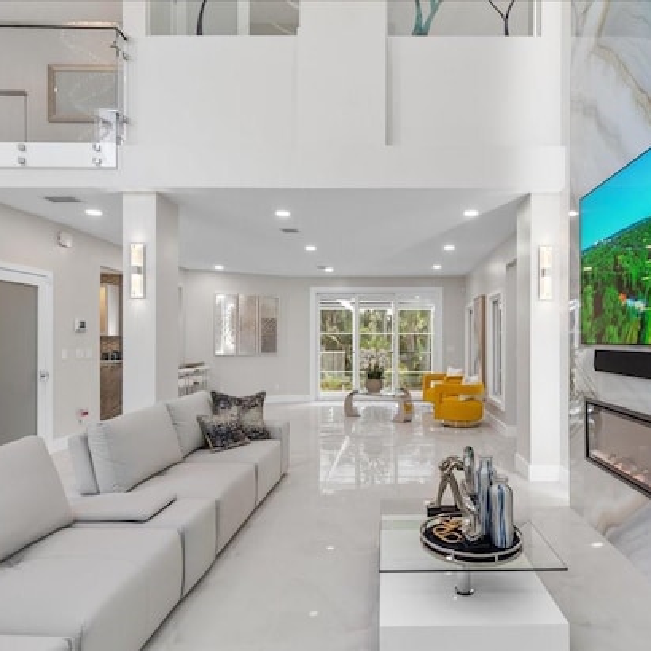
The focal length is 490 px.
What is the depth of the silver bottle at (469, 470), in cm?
235.0
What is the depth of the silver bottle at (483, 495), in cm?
218.9
